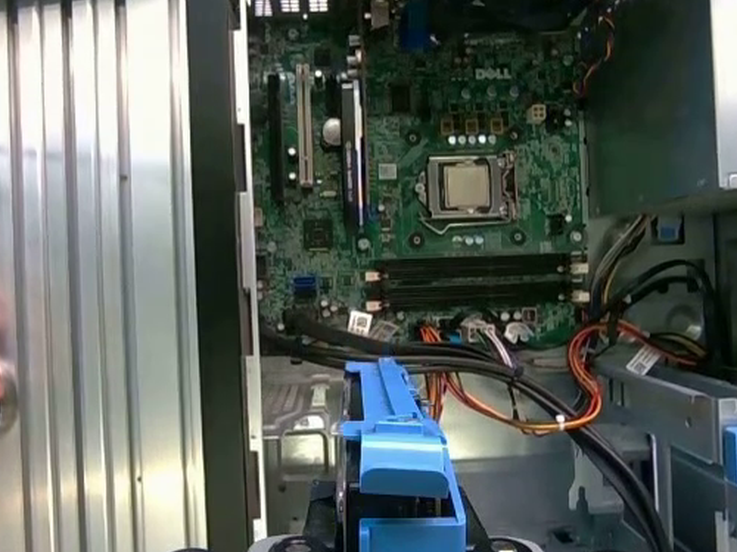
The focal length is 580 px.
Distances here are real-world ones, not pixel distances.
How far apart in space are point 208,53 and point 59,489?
344 mm

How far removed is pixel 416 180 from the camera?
42.5 centimetres

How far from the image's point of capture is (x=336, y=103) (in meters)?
0.417

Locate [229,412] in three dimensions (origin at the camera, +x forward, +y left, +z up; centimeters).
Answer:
(26.1, 6.3, -6.2)

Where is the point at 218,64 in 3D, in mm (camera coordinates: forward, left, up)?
(263, 68, 96)

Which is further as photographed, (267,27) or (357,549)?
(267,27)

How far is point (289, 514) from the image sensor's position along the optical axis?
0.429 m

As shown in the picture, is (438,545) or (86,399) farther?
(86,399)

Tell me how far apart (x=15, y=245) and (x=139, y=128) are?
0.413 feet

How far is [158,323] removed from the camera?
42.9 centimetres

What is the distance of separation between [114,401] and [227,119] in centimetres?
26.4

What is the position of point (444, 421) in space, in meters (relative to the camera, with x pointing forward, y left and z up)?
(0.440, -0.057, -0.110)

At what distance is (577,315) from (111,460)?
0.360 metres

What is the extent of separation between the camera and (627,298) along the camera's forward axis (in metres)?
0.431

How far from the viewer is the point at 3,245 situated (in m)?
0.423

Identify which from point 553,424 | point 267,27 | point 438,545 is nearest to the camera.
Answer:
point 438,545

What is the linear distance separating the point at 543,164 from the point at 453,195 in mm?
73

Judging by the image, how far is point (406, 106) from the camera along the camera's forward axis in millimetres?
425

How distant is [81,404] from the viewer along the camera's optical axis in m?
0.426

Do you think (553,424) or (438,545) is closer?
(438,545)

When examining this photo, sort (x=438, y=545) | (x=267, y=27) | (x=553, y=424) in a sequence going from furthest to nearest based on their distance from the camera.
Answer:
(x=267, y=27), (x=553, y=424), (x=438, y=545)

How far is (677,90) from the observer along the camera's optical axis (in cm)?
32.6

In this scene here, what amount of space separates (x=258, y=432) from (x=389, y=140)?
240mm
